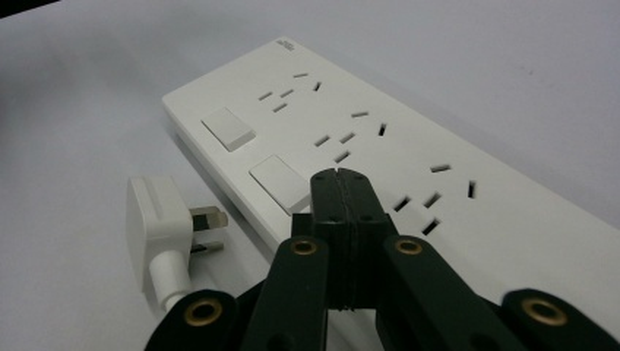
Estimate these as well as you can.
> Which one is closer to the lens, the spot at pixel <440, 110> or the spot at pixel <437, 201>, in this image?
Looks like the spot at pixel <437, 201>.
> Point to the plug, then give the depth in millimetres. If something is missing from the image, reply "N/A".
<157, 212>, 109 mm
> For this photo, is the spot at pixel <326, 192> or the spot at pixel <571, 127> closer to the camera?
The closer one is the spot at pixel <326, 192>.
